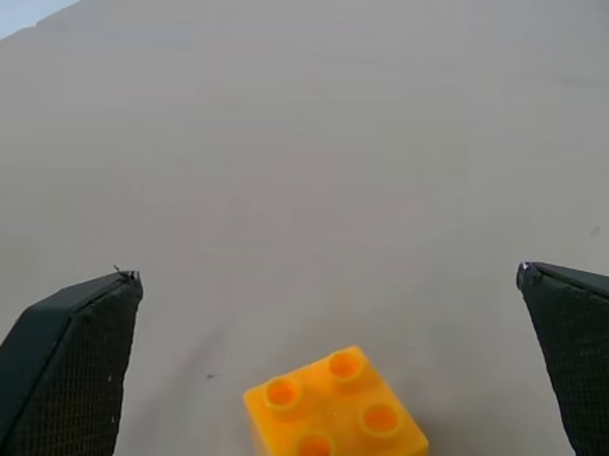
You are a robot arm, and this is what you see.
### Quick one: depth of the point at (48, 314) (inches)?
About 2.8 in.

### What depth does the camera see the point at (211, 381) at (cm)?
It's roughly 15.1 cm from the lens.

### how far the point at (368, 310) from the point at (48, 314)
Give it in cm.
Just about 11.0 cm.

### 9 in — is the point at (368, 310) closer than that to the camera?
Yes.

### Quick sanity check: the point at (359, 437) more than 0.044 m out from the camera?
Yes.

